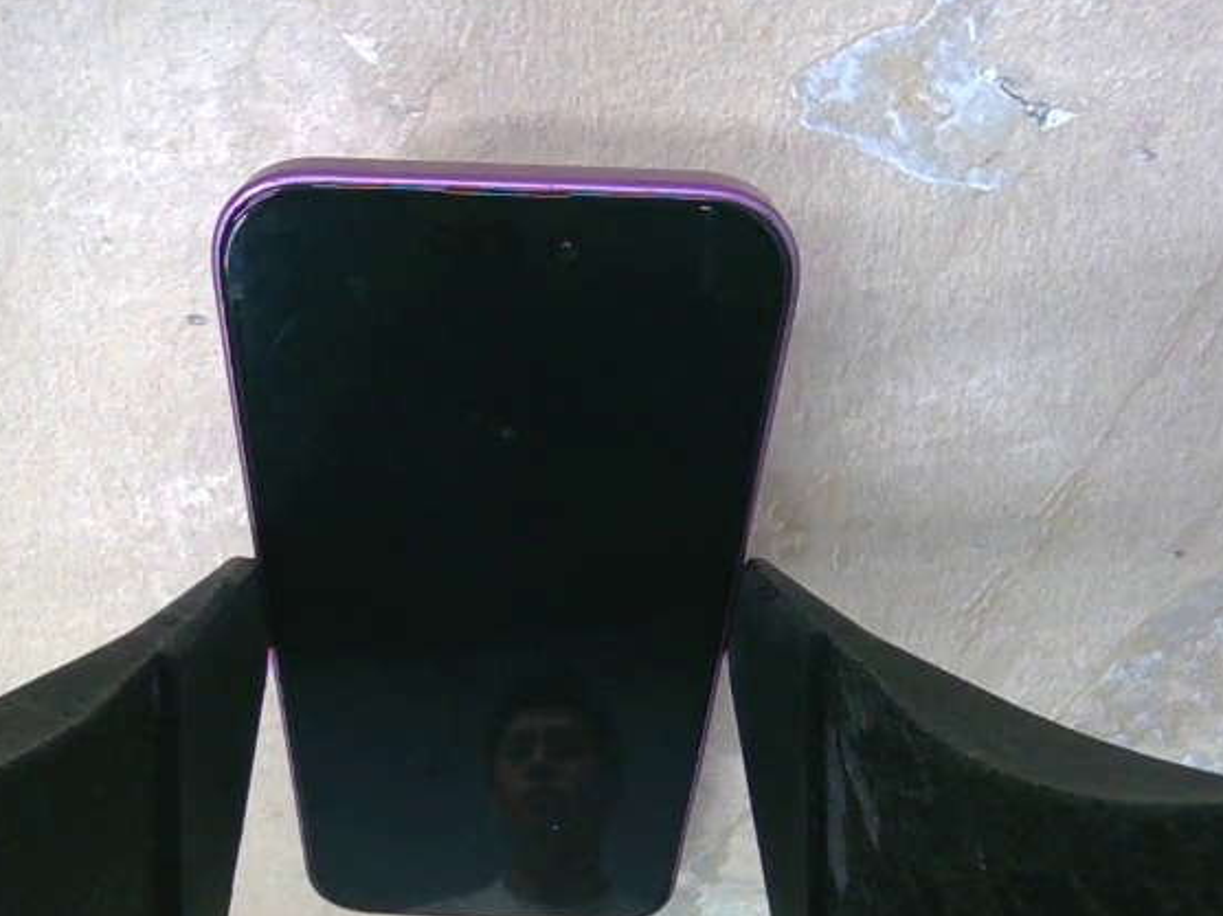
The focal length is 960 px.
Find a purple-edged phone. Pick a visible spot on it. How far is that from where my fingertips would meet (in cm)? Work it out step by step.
Where the fingertips would meet: pixel (501, 579), depth ≈ 15.0 cm
Purple-edged phone: pixel (503, 328), depth ≈ 11.9 cm
Forward = object depth - fingertip depth = 11.9 - 15.0 = -3.1 cm
Right of the fingertips ≈ 0.1 cm
Down from the fingertips ≈ -3.4 cm
Distance = sqrt(forward^2 + right^2 + down^2) = sqrt((-3.1)^2 + 0.1^2 + (-3.4)^2) = 4.6 cm
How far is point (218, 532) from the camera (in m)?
0.177
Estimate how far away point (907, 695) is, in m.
0.091
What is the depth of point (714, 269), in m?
0.114
